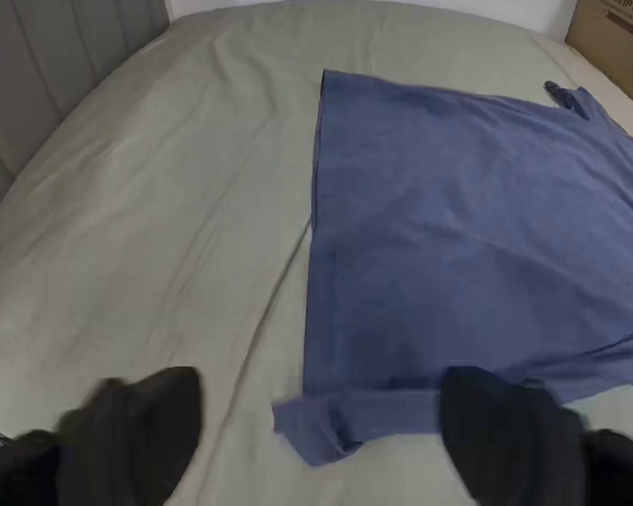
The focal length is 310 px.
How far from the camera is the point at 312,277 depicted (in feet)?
0.77

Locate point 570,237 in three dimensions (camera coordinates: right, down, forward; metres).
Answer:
(0.264, -0.013, 0.249)

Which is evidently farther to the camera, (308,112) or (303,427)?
(308,112)

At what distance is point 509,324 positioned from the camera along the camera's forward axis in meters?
0.21

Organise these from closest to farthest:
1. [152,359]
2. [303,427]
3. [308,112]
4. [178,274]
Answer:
[303,427], [152,359], [178,274], [308,112]

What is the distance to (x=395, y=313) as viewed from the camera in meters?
0.21

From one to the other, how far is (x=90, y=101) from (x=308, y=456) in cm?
67.3

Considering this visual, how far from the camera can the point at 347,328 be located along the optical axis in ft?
0.69

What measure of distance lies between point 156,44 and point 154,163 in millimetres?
564

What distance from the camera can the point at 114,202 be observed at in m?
0.29

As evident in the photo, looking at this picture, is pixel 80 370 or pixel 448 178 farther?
pixel 448 178

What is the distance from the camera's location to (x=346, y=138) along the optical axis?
324 mm

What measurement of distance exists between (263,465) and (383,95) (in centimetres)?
42.9

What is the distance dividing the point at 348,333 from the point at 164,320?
0.14 meters

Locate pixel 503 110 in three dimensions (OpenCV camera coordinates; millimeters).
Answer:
(278, -209, 370)

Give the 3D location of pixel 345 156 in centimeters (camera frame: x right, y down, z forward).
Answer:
(3.0, -10.0, 30.7)

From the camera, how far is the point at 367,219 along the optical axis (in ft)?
0.86

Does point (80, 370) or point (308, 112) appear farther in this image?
point (308, 112)

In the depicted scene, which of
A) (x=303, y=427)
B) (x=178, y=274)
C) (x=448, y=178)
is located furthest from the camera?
(x=448, y=178)

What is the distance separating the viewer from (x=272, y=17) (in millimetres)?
641

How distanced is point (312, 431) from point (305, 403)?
18mm

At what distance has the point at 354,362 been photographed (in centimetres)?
19.8

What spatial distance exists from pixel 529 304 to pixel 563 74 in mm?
692
